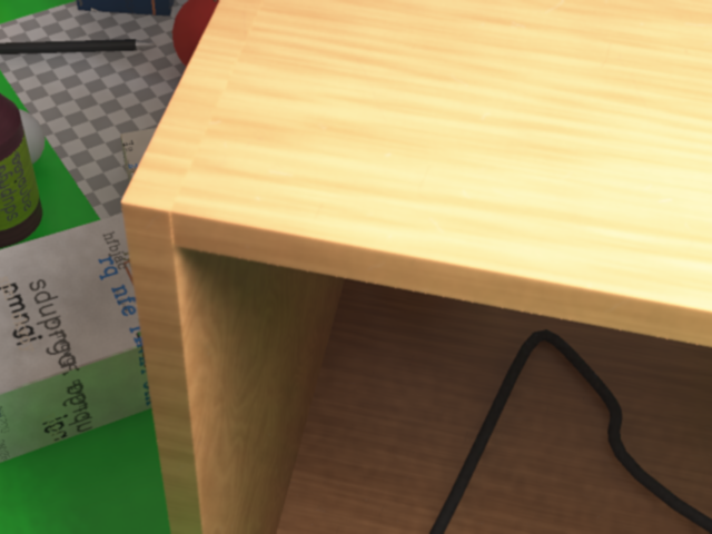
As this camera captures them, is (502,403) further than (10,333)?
Yes

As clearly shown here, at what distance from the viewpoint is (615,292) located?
0.199 meters

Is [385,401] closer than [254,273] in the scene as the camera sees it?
No

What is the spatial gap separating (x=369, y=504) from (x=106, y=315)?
0.541 ft

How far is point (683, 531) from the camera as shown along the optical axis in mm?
523

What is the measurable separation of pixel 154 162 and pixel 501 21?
0.313 ft

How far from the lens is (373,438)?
1.792 ft

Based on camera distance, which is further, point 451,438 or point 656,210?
point 451,438

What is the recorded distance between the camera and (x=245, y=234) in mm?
207

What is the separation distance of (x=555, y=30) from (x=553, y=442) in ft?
1.110

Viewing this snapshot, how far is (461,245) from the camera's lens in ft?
0.671

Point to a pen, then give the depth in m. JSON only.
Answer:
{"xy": [51, 47], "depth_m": 0.753}

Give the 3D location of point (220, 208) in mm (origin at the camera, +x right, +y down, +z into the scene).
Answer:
(-27, -12, 207)

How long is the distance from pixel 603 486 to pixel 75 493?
270 millimetres

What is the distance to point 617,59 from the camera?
0.247m

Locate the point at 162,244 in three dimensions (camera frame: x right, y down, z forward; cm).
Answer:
(-4.0, -0.5, 21.3)

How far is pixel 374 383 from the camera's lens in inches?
22.43

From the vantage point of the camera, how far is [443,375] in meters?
0.576
